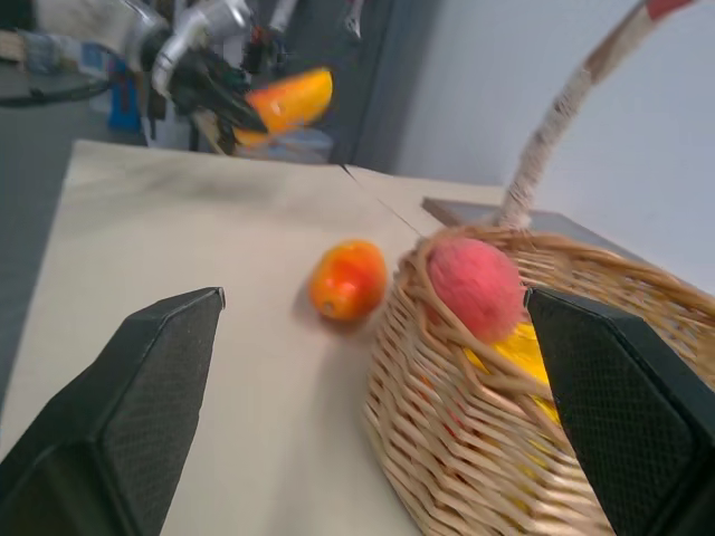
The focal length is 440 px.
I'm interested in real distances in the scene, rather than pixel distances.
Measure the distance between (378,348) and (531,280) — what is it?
0.480 feet

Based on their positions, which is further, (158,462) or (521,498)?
(521,498)

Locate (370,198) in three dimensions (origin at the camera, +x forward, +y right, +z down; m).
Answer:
(0.655, 0.030, -0.102)

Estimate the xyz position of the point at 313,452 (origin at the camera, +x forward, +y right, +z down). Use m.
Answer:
(0.233, -0.020, 0.099)

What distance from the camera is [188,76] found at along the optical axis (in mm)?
402

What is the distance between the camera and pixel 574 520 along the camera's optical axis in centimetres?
16.2

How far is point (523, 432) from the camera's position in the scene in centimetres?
15.7

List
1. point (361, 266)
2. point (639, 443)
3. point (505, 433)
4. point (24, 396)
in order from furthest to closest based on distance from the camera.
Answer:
1. point (361, 266)
2. point (24, 396)
3. point (505, 433)
4. point (639, 443)

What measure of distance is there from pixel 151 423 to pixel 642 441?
0.072 metres

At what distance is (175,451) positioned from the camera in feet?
0.241

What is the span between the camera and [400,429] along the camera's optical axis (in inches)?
8.24

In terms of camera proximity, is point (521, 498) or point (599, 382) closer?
point (599, 382)

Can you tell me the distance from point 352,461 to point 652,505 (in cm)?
19.0

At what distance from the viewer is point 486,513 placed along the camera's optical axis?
17.5 cm

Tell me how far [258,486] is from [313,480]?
27 mm

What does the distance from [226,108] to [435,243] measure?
0.883 feet

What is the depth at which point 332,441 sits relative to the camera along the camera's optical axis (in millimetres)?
241

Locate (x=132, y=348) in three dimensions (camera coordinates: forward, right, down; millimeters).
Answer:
(66, -33, 12)

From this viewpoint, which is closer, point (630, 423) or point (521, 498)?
point (630, 423)

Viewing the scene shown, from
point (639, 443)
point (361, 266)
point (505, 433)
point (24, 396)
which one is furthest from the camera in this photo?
point (361, 266)

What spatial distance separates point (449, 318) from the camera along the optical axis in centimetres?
18.2

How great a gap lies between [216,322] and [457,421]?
117 millimetres

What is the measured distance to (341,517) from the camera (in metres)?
0.204
